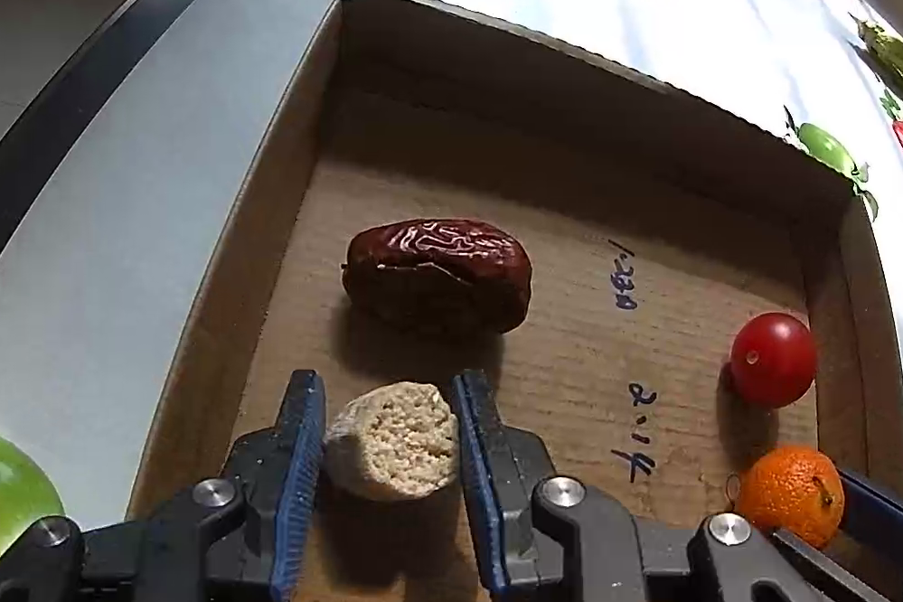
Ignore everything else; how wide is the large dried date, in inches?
1.1

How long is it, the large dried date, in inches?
1.7

